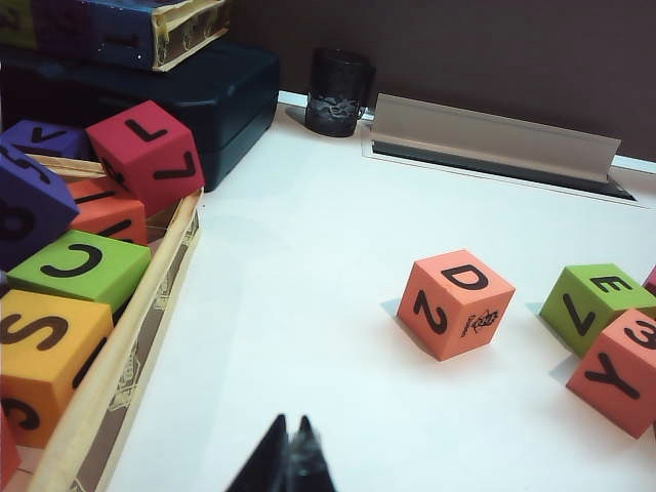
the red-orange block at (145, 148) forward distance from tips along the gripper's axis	9 inches
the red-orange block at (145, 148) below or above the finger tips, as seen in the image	above
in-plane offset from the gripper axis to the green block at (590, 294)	7 inches to the right, 4 inches down
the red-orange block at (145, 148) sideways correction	5 inches to the left
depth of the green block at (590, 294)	13 inches
